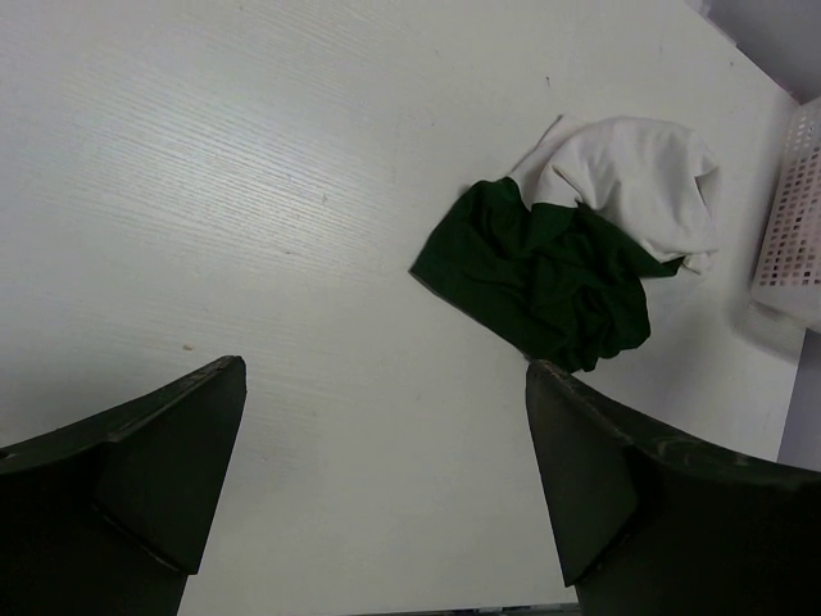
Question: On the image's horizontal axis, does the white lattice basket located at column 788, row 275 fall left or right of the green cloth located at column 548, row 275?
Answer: Right

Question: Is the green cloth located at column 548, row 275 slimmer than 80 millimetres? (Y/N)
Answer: N

